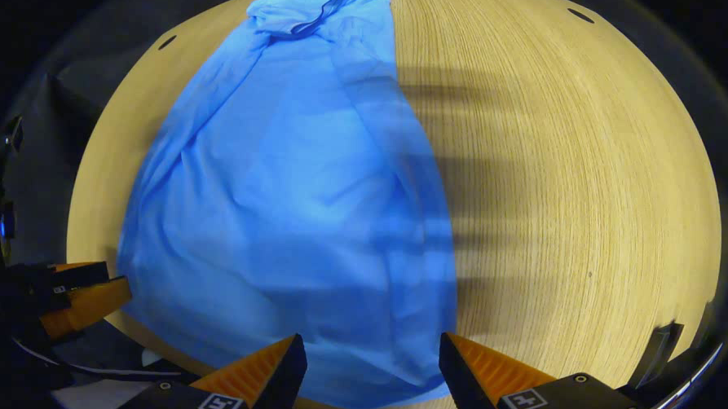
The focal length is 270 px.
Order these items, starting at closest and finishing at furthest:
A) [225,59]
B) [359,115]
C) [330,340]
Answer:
[330,340], [359,115], [225,59]

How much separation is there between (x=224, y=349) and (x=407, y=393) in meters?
0.141

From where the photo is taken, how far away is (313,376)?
0.137 meters

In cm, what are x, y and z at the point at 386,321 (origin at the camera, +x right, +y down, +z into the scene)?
(1.3, 7.7, 13.6)

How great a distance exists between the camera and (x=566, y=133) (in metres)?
0.142

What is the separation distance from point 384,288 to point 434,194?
69 mm

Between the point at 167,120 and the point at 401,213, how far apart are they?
0.841ft

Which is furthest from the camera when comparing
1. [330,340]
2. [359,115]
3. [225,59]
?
[225,59]

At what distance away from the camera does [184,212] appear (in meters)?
0.172

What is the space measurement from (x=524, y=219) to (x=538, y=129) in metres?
0.078

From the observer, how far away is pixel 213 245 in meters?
0.163

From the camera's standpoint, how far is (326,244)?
5.98 inches

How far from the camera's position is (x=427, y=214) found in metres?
0.146

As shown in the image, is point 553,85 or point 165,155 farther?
point 165,155

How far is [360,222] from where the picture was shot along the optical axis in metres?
0.151

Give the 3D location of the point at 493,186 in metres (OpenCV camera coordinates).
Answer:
(0.080, -0.014, 0.145)

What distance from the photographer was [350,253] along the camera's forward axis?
0.487 ft

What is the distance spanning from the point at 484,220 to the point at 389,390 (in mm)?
140

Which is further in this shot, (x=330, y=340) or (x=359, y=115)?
(x=359, y=115)

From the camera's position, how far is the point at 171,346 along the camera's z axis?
157 millimetres

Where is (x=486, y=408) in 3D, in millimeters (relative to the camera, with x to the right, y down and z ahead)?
(45, 81, 55)

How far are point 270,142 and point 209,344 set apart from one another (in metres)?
0.185
